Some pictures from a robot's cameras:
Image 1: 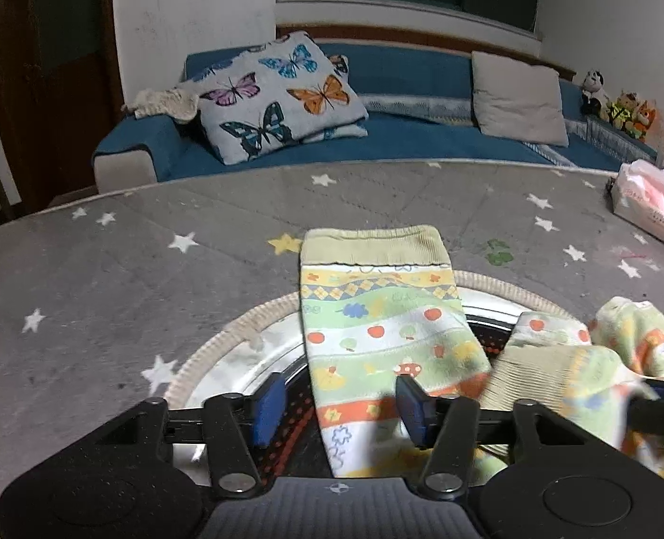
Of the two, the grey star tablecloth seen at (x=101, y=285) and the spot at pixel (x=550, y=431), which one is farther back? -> the grey star tablecloth seen at (x=101, y=285)
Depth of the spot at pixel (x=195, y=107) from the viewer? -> 114.8 centimeters
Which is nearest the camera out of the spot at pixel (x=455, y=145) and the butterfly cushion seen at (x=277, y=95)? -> the butterfly cushion seen at (x=277, y=95)
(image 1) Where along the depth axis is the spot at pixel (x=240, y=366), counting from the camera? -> 18.4 centimeters
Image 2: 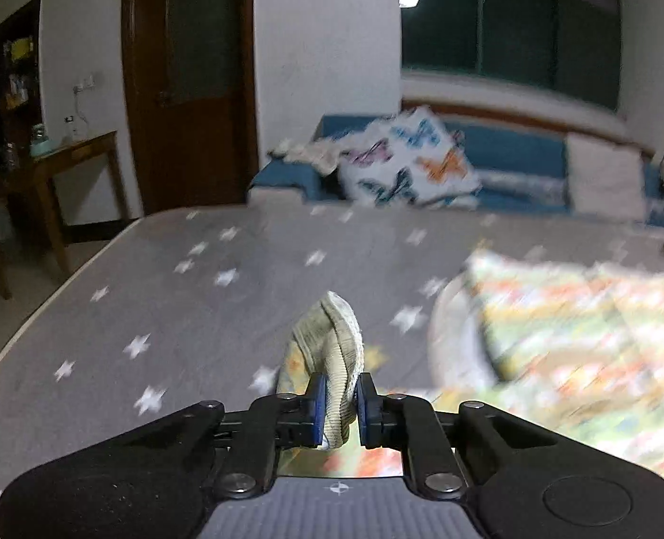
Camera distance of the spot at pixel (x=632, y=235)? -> 48.5 centimeters
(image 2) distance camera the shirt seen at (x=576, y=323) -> 27.8 centimeters
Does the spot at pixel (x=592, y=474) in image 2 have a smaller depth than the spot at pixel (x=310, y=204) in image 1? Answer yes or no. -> yes
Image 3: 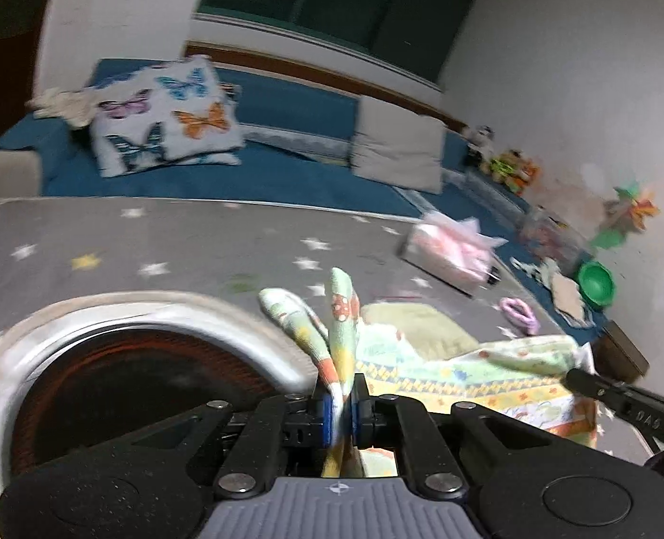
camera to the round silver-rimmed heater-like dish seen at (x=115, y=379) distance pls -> 22.1 centimeters
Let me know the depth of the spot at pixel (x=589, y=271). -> 155.1 centimeters
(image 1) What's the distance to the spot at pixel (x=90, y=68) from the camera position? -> 130.9 centimeters
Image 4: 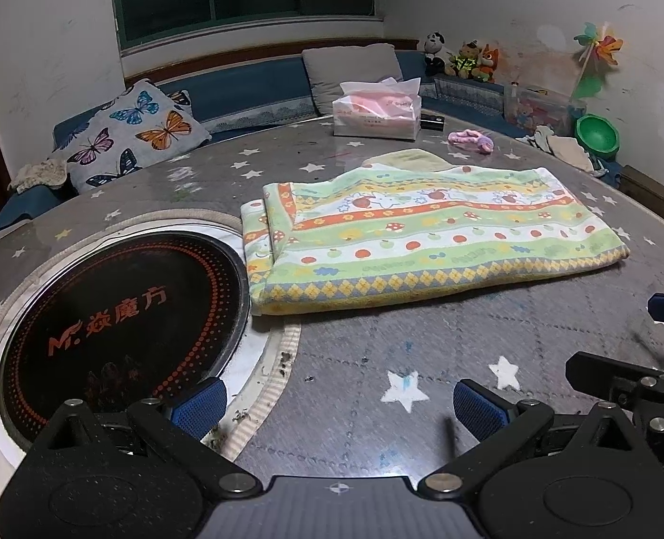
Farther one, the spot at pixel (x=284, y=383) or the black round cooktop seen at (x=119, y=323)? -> the black round cooktop seen at (x=119, y=323)
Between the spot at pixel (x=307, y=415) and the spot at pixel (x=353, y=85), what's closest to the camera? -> the spot at pixel (x=307, y=415)
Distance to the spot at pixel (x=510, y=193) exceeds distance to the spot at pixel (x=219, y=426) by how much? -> 14.6 centimeters
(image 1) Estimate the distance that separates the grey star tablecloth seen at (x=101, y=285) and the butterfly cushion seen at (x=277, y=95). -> 115.9 centimeters
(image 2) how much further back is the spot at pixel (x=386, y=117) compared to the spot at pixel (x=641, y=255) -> 118.3 centimeters
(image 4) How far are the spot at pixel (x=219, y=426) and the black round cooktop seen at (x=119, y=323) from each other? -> 12.9 centimeters
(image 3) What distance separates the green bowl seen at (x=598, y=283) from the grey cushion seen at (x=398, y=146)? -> 135.7 centimeters
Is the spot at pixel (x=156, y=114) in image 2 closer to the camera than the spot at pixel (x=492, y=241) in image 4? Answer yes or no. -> no
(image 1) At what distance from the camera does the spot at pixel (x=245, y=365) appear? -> 18.5 centimeters
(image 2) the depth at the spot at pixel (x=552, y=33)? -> 193.9 centimeters
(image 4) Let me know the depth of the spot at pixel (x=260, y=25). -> 202.0 centimeters
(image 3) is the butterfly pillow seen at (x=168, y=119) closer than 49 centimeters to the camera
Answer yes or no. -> no
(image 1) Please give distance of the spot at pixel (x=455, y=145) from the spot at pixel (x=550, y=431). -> 149.9 centimeters
